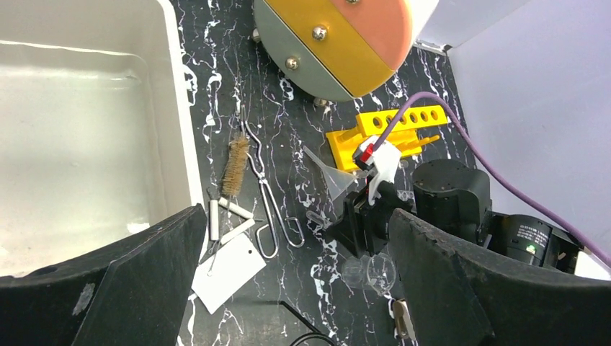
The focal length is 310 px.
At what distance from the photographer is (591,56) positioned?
0.63 meters

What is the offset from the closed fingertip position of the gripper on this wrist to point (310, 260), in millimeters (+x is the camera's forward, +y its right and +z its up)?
(343, 18, -116)

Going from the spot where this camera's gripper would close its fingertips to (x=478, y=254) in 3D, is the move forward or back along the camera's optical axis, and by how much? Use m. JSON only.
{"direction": "back", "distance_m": 0.059}

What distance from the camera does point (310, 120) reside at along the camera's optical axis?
0.56 m

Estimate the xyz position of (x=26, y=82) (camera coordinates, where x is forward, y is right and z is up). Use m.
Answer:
(0.361, -0.321, 0.110)

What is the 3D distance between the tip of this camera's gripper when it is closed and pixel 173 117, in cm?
22.3

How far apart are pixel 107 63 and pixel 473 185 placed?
1.470ft

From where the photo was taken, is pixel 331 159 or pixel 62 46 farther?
pixel 331 159

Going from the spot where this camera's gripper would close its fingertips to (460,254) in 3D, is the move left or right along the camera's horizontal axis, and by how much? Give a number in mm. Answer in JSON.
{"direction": "right", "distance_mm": 48}

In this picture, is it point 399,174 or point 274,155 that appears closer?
point 274,155

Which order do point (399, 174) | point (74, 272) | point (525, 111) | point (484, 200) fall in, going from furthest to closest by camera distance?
1. point (525, 111)
2. point (399, 174)
3. point (484, 200)
4. point (74, 272)

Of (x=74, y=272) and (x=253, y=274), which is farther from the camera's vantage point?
(x=253, y=274)

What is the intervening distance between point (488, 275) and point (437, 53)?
2.982 ft

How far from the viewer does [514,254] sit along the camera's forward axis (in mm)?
297

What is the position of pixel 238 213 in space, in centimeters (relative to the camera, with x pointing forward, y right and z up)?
(44.6, -8.8, -5.3)

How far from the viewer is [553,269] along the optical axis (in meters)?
0.28

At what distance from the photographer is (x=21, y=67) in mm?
356

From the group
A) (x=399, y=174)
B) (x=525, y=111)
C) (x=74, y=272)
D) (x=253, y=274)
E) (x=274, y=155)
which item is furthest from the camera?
(x=525, y=111)

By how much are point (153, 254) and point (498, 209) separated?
2.853 ft

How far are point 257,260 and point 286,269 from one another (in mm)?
52

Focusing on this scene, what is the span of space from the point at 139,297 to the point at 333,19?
42.4 cm

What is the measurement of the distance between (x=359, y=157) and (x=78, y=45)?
0.35 meters

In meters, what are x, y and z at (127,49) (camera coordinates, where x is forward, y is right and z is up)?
(0.382, -0.213, 0.157)

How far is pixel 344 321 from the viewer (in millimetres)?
495

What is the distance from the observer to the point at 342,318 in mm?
496

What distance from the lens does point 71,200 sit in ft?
1.17

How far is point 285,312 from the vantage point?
452 millimetres
